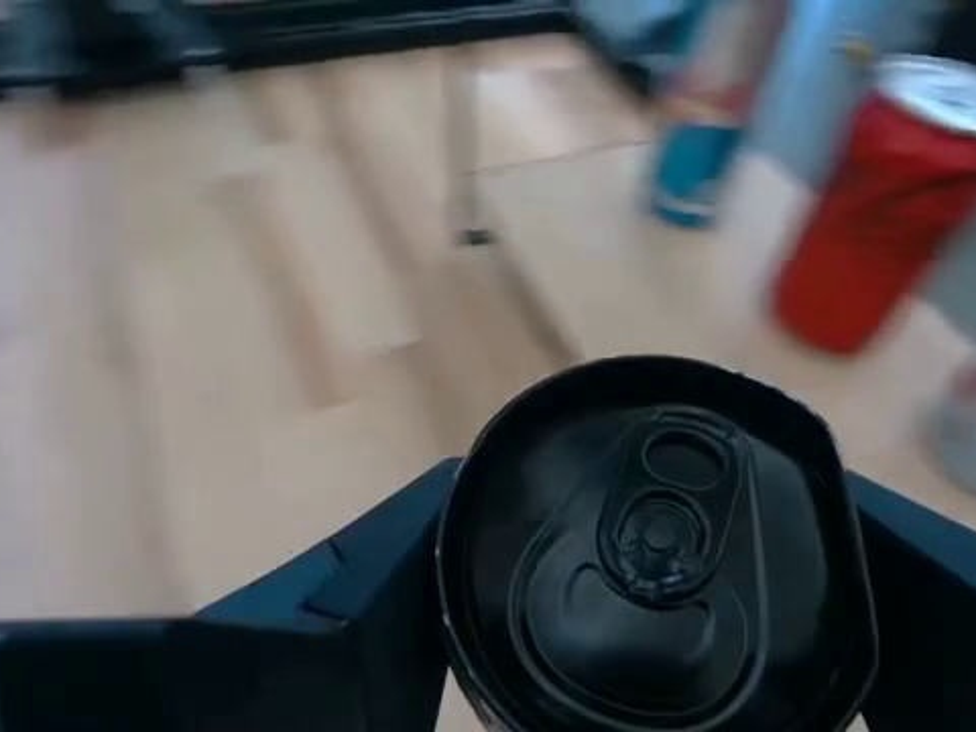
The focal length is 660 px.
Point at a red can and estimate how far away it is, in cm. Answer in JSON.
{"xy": [948, 118], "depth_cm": 23.3}
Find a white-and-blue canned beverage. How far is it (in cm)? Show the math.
Location: (710, 94)
Edge pixels: (667, 89), (747, 118)
Apparent size = sqrt((747 - 667)**2 + (118 - 89)**2) = 85 px
True size ~ 4.2 cm
Depth = focal length * true size / apparent size = 660 * 4.2 / 85 = 32.6 cm
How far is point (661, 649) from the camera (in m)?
0.07
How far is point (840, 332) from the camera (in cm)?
30.6
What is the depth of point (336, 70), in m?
0.52
